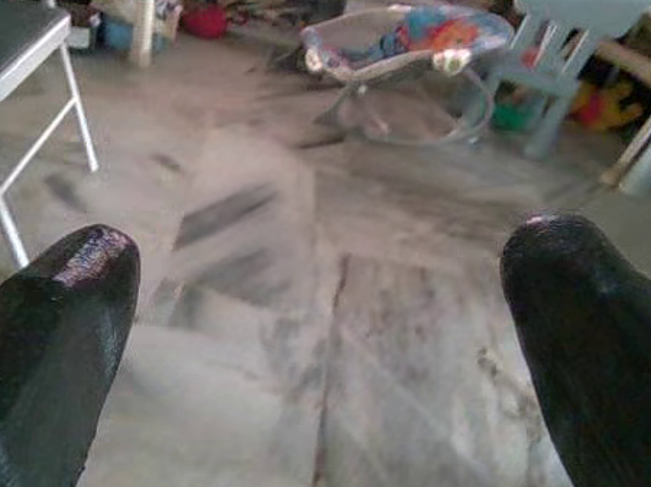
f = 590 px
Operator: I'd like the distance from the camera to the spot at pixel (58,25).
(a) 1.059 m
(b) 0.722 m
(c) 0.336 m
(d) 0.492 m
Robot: a
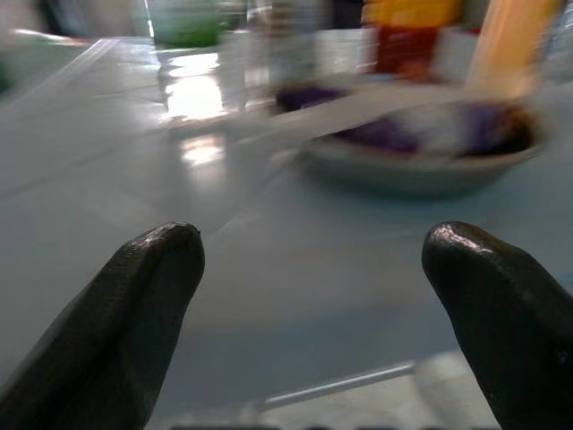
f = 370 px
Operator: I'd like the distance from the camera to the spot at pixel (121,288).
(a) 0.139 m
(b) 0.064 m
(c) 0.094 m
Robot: b
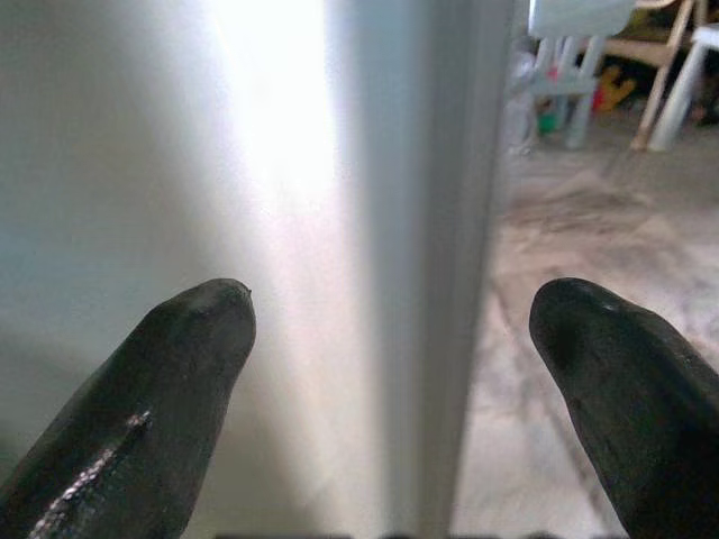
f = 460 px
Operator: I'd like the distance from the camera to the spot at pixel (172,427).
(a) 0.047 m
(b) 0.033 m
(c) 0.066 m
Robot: c
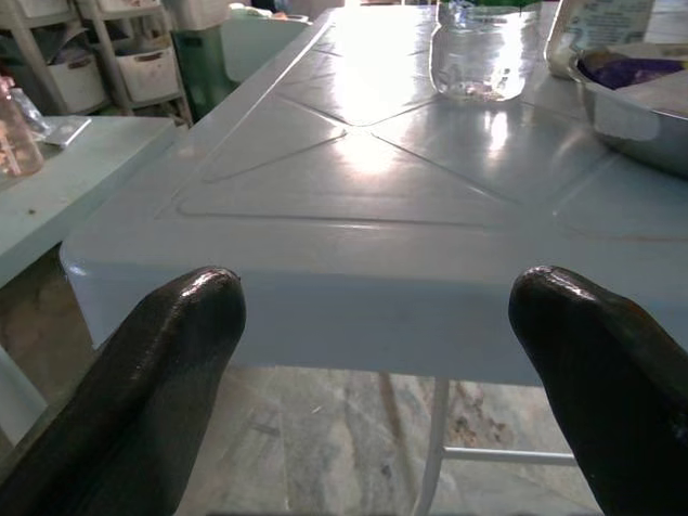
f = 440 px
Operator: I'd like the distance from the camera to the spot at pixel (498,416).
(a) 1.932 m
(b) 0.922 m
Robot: b
